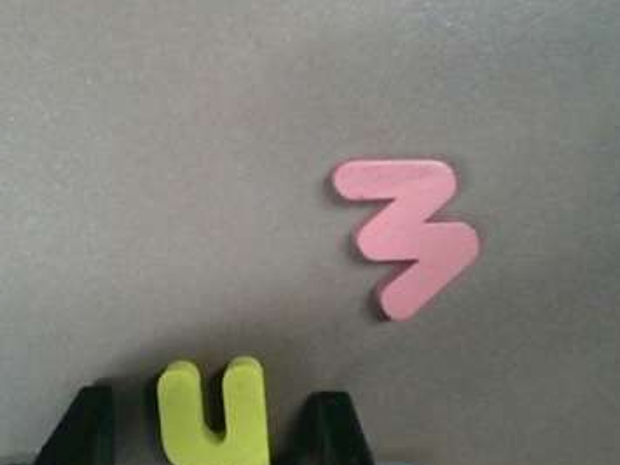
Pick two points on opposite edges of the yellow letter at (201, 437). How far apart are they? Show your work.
Actual size: about 2.3 cm
Endpoints: (162, 441), (268, 433)
Apparent size = sqrt((268 - 162)^2 + (441 - 433)^2) = 106 px
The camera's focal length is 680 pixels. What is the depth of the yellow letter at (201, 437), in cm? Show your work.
Distance from the camera = focal length * actual size / apparent size = 680 * 2.3 / 106 = 14.8 cm
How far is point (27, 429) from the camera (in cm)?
15.6
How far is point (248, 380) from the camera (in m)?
0.15
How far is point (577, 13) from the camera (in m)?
0.15
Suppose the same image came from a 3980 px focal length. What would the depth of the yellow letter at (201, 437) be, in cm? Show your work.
Distance from the camera = focal length * actual size / apparent size = 3980 * 2.3 / 106 = 86.4 cm
